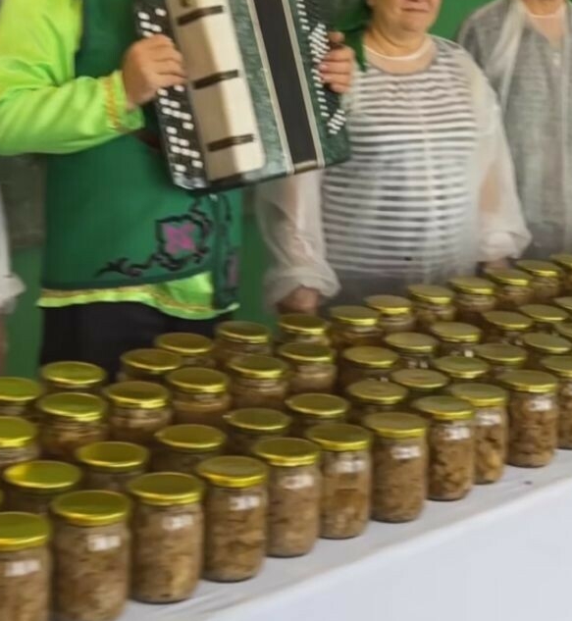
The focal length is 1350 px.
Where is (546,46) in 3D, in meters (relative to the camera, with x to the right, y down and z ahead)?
(0.52, -0.53, 2.68)

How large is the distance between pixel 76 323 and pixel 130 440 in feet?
2.25

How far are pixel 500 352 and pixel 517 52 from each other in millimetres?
1118

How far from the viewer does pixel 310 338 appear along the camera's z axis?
176 centimetres

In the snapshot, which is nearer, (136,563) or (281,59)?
(136,563)

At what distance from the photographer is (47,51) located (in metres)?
1.94

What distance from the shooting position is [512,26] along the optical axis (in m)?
2.68

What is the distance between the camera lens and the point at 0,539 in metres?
1.14

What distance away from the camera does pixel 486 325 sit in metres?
1.92

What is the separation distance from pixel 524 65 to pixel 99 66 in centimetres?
103

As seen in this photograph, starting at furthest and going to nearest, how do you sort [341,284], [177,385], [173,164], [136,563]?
[341,284]
[173,164]
[177,385]
[136,563]

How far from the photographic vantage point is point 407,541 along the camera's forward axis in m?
1.42

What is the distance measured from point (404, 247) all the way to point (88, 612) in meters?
1.27

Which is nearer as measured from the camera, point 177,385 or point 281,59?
point 177,385

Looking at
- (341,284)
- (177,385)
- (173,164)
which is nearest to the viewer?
(177,385)

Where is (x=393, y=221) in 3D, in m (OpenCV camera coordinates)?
(0.19, -0.16, 2.34)

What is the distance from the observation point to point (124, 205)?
2035mm

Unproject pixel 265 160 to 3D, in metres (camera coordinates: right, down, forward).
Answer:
(-0.03, -0.22, 1.98)

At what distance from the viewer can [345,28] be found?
2361mm

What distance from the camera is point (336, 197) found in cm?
236

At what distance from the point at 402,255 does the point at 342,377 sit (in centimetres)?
72

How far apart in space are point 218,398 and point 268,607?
30 centimetres
